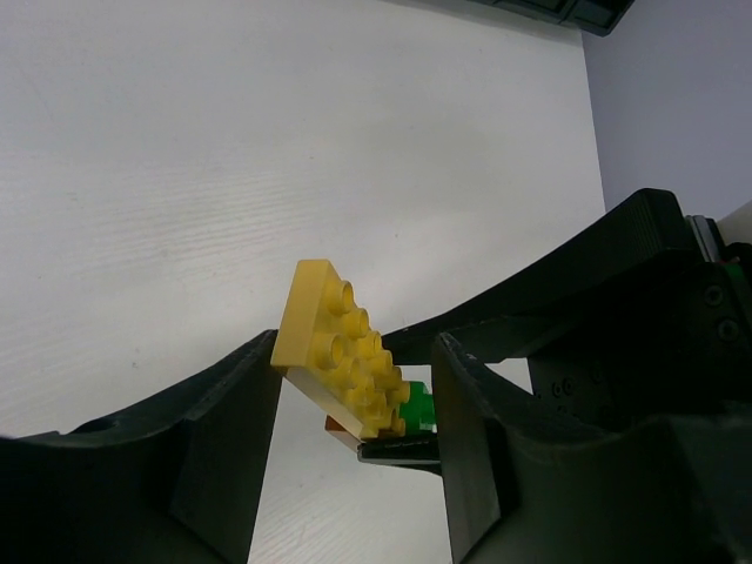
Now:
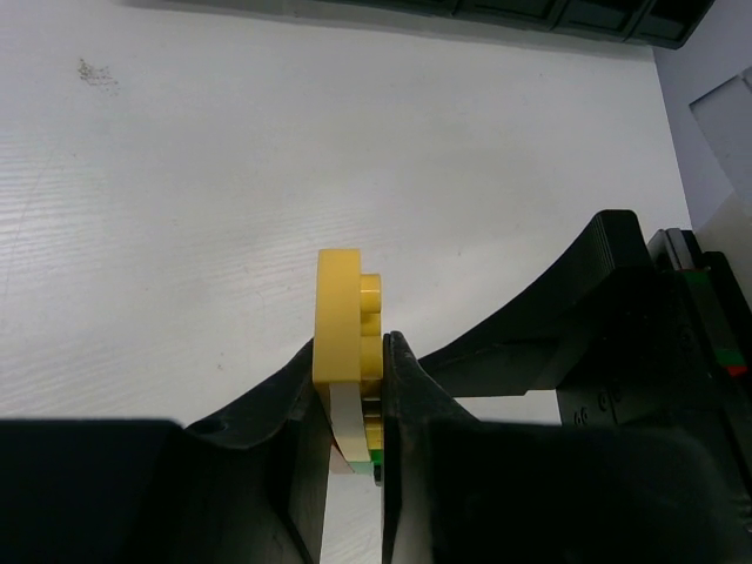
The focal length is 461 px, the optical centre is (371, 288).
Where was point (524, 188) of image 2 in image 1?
[462, 168]
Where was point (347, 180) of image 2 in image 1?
[280, 152]
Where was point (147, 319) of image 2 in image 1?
[41, 313]
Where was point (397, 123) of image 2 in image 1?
[336, 92]
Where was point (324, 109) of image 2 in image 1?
[255, 70]
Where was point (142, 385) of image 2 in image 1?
[37, 393]
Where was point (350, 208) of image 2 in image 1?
[284, 184]
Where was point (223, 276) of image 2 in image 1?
[137, 261]
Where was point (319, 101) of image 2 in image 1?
[249, 60]
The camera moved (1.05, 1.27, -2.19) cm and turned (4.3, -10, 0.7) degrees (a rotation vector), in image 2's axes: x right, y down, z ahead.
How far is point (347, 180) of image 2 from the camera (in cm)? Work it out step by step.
In image 1: (280, 152)
Lens distortion: small
With the camera's turn undone = (280, 152) rotated by (-4.3, 10, -0.7) degrees = (361, 192)
Shift in x = 361 - 347 = 14 px
Pixels from centre = 361 - 371 = -10 px
Depth = (focal length × move right - pixels from centre × move ahead) / shift = (461 × 1.05 - (-10) × (-2.19)) / 14 = (484.05 - 21.9) / 14 = 462.15 / 14 = 33.0 cm
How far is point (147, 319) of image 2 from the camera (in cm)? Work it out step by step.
In image 1: (41, 313)
Lens distortion: small
With the camera's turn undone = (41, 313) rotated by (-4.3, 10, -0.7) degrees = (149, 347)
Shift in y = 347 - 319 = 28 px
Pixels from centre = 347 - 288 = 59 px
Depth = (focal length × move down - pixels from centre × move ahead) / shift = (461 × 1.27 - 59 × (-2.19)) / 28 = (585.47 - (-129.21)) / 28 = 714.68 / 28 = 25.5 cm
